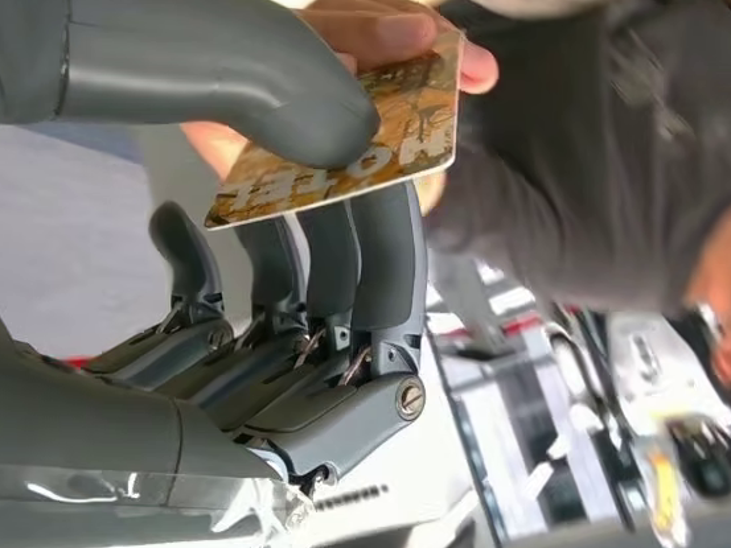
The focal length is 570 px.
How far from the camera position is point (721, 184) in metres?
0.579

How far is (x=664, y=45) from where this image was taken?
62.4 cm

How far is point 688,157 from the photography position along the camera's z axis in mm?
592

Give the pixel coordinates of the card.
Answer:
[410, 114]

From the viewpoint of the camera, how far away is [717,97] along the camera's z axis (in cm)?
59.9

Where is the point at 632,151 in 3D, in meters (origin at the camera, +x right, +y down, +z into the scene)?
(0.290, -0.133, 0.596)

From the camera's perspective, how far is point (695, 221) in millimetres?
581

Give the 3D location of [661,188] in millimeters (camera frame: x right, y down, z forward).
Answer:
(319, -93, 590)

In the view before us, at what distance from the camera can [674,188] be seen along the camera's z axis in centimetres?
58.8

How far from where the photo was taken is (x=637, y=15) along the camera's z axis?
63.8 cm

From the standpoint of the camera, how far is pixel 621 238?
59.3cm
